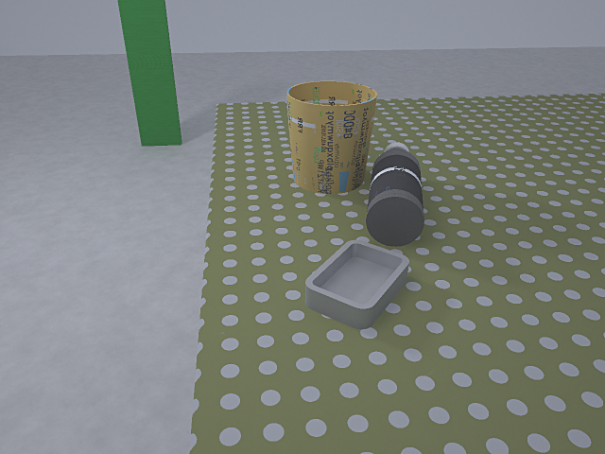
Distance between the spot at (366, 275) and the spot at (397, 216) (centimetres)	6.7 centimetres
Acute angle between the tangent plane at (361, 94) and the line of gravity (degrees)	2°
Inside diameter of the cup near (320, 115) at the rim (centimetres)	9.4 centimetres
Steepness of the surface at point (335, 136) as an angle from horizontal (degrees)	86°
